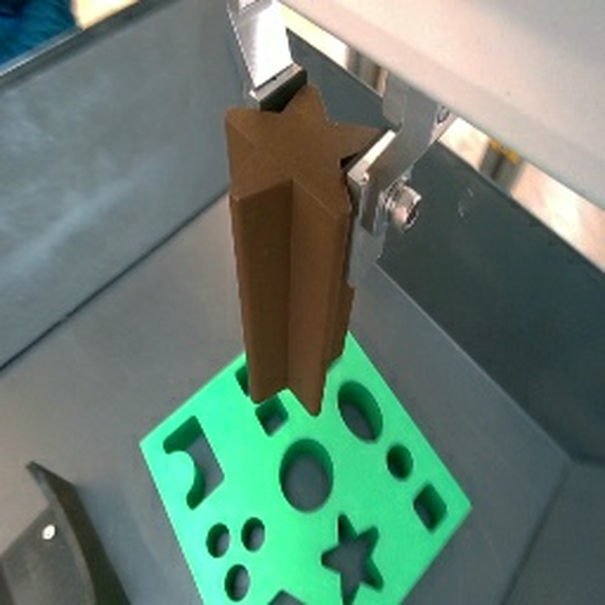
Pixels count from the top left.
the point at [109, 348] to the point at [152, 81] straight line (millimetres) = 273
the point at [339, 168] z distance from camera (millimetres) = 115
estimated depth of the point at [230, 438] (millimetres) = 366
